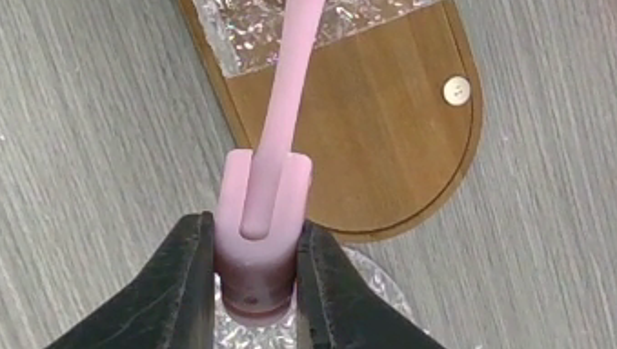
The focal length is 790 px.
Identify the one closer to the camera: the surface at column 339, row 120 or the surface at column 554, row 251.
Measured from the camera, the closer of the surface at column 339, row 120 and the surface at column 554, row 251 is the surface at column 339, row 120.
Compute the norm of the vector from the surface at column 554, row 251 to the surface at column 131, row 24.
The distance of the surface at column 554, row 251 from the surface at column 131, row 24 is about 0.219 m.
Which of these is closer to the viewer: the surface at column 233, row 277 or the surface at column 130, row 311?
Looking at the surface at column 233, row 277 and the surface at column 130, row 311, what sits nearer the lens is the surface at column 130, row 311.
